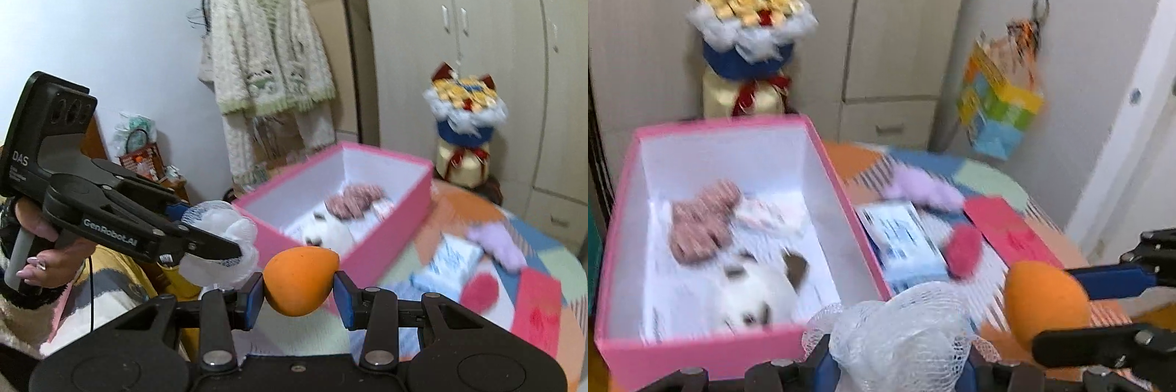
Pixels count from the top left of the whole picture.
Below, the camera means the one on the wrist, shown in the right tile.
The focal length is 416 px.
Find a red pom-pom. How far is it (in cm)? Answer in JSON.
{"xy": [965, 250], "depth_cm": 44.4}
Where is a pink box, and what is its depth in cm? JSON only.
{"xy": [709, 350], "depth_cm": 23.3}
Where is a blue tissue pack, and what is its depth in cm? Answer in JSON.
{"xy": [907, 244], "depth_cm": 45.8}
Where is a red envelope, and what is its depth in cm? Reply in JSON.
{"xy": [1015, 236], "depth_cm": 54.5}
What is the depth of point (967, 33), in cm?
115.4
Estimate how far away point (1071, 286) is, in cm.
18.5
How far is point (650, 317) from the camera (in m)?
0.342
